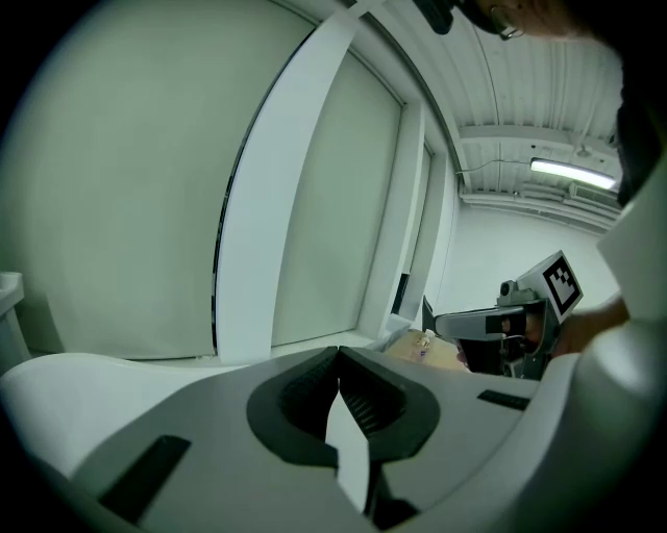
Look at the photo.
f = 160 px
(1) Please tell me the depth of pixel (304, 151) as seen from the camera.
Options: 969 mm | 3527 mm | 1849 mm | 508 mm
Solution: 508 mm
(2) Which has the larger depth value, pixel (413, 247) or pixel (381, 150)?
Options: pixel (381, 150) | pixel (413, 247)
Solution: pixel (413, 247)
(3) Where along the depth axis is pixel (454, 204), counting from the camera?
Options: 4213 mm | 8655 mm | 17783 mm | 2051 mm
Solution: 2051 mm
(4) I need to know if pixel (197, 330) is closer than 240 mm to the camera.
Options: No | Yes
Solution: No
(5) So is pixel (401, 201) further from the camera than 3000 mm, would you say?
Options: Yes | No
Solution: No
